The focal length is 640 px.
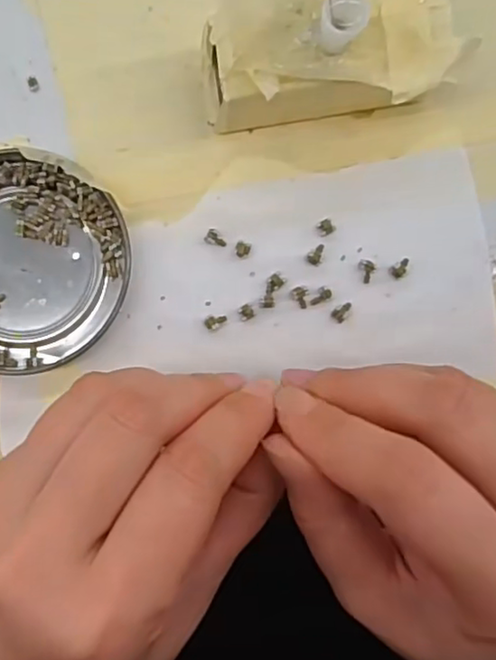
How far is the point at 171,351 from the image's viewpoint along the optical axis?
23.4 centimetres

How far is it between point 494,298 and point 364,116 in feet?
0.27

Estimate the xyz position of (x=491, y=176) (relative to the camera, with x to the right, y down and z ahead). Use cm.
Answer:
(9.0, -5.7, 24.7)

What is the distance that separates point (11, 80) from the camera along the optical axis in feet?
0.76

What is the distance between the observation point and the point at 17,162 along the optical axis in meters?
0.23

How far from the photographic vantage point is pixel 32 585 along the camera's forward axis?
141 mm

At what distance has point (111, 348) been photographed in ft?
0.76

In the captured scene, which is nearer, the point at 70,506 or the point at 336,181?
the point at 70,506

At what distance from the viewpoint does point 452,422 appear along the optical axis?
0.16 meters

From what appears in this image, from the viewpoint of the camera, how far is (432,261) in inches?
9.63

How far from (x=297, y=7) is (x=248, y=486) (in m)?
0.15

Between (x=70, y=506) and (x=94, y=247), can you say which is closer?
(x=70, y=506)

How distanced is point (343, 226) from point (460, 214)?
0.04 m

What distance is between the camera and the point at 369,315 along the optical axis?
240 mm

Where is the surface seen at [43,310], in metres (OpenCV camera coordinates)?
(-0.076, -0.007, 0.230)

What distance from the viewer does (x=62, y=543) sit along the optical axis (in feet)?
0.48

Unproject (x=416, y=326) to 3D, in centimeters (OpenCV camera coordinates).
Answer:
(6.1, -0.2, 24.2)

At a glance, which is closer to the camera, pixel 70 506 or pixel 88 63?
pixel 70 506

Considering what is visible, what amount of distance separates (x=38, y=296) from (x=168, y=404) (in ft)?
0.31

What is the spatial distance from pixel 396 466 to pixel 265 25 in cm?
14.4

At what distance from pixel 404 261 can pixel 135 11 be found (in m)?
0.14
